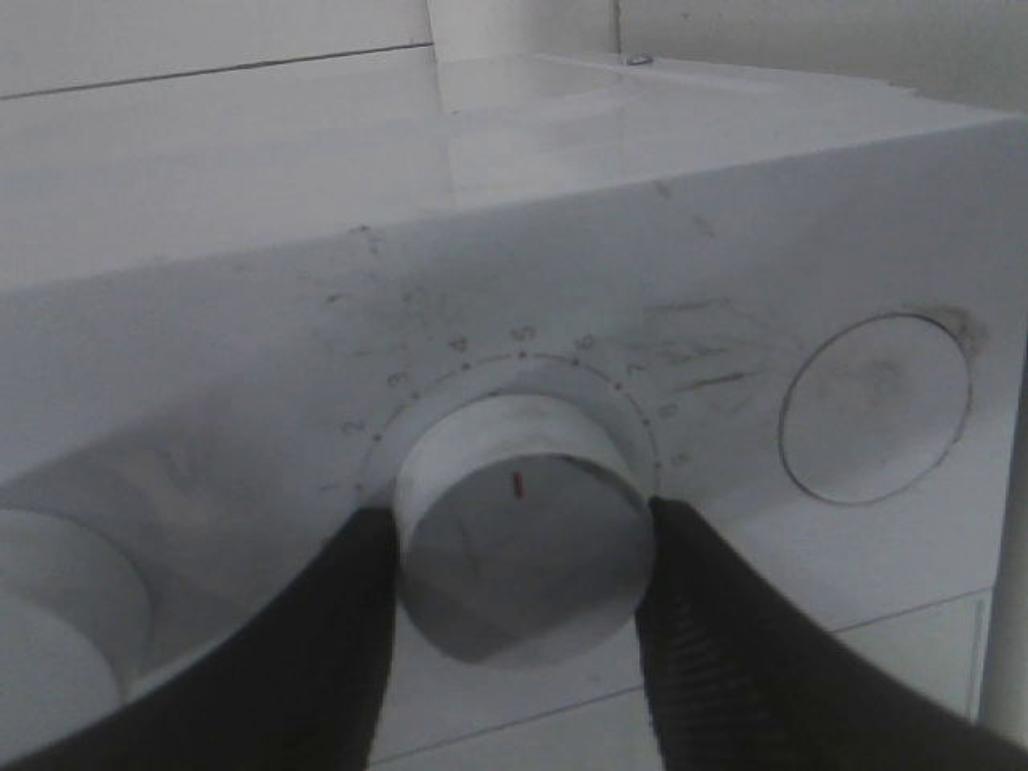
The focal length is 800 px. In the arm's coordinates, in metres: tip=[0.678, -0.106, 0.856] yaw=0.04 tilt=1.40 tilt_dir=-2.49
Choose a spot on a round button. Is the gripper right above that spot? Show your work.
Round button: at (876, 407)
Where the gripper would land: (516, 565)
Gap right in the image ≈ -0.014 m, after correcting for the viewing angle (in raw pixels, the point is right of the landing spot)
Gap up in the image ≈ 0.002 m
Image right, in the arm's axes = (cos(yaw), sin(yaw)) = (cos(0.04), sin(0.04)) = (0.999, 0.040)
Image up, in the arm's axes = (-sin(yaw), cos(yaw)) = (-0.040, 0.999)
Move = gap right × image right + gap up × image up = -0.014 × (0.999, 0.040) + 0.002 × (-0.040, 0.999) = (-0.014, 0.001) m
Target = tip + move = (0.678, -0.106) + (-0.014, 0.001) = (0.664, -0.105) m
Length of the move = √((-0.014)² + 0.001²) = 0.014 m
Lined up (within 0.02 m)? 0.014 < 0.02, so yes
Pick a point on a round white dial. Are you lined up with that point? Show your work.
Round white dial: at (530, 580)
Where the gripper would land: (516, 565)
Gap right in the image ≈ 0.006 m
Gap up in the image ≈ 0.010 m
Image right, in the arm's axes = (cos(yaw), sin(yaw)) = (cos(0.04), sin(0.04)) = (0.999, 0.040)
Image up, in the arm's axes = (-sin(yaw), cos(yaw)) = (-0.040, 0.999)
Move = gap right × image right + gap up × image up = 0.006 × (0.999, 0.040) + 0.010 × (-0.040, 0.999) = (0.006, 0.010) m
Target = tip + move = (0.678, -0.106) + (0.006, 0.010) = (0.684, -0.096) m
Length of the move = √(0.006² + 0.010²) = 0.012 m
Lined up (within 0.02 m)? 0.012 < 0.02, so yes
